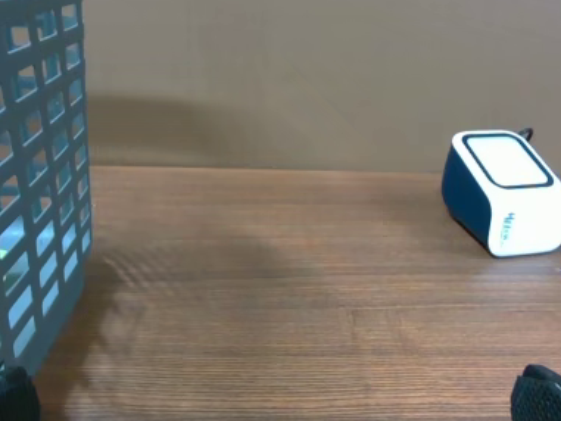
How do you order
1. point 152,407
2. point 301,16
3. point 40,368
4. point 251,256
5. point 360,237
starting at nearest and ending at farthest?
1. point 152,407
2. point 40,368
3. point 251,256
4. point 360,237
5. point 301,16

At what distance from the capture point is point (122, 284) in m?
0.41

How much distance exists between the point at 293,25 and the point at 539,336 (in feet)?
1.33

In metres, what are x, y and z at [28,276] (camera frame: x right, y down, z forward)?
(-0.152, 0.040, 0.285)

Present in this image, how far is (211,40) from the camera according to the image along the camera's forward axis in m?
0.56

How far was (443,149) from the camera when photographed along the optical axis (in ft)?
2.08

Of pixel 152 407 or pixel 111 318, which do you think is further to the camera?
pixel 111 318

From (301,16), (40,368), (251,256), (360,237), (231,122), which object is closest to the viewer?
(40,368)

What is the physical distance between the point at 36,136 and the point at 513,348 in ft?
1.17

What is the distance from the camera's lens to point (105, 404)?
0.30 m

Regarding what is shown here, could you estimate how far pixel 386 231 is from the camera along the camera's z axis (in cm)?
50.3

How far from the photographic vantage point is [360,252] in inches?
18.34

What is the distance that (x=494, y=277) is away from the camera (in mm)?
437

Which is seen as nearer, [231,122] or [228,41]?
[228,41]

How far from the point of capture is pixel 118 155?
622 millimetres

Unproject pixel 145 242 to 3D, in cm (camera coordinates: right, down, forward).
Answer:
(-13.3, 3.1, 46.7)

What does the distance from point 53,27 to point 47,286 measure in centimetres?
16.6

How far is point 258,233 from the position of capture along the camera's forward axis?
0.49 m

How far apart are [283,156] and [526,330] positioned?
36.0 cm

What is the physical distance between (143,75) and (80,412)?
405 mm

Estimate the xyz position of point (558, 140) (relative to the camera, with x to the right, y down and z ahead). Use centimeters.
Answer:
(36.9, -9.3, 63.4)

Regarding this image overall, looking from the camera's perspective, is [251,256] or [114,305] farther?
[251,256]

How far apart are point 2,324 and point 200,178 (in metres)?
0.37
